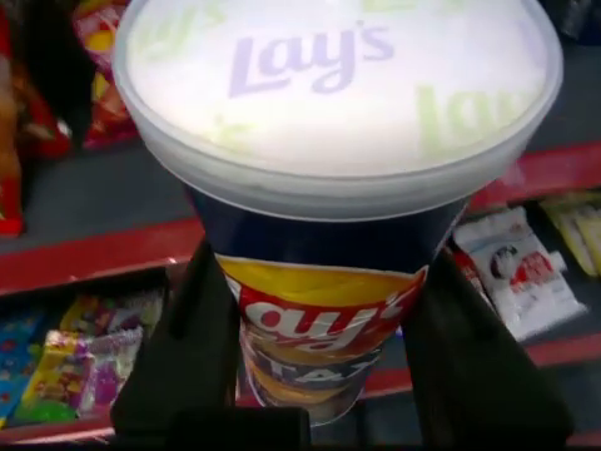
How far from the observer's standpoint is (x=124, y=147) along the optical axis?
50.0 cm

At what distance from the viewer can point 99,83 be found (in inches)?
18.96

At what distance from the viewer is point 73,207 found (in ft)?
1.39

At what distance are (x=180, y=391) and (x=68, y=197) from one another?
0.44 m

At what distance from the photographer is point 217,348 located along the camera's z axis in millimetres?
78

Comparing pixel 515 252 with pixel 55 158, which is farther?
pixel 515 252

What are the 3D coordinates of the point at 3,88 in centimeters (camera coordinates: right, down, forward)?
(-34.4, -15.9, 45.9)

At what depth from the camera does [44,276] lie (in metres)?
0.40

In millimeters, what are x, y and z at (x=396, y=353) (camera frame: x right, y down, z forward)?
(161, 217, 686)

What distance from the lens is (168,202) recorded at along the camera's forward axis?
1.306 feet

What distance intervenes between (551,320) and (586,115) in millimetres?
425

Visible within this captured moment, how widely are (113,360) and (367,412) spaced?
609 mm

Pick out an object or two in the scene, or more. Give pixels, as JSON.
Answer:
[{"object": "dark blue chip can", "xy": [336, 88]}]

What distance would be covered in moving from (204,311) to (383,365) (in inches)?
25.57

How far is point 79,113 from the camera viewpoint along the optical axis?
550 millimetres

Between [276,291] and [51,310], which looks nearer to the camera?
[276,291]

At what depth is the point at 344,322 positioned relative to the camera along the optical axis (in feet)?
0.27

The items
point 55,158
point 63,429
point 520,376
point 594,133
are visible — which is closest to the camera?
point 520,376
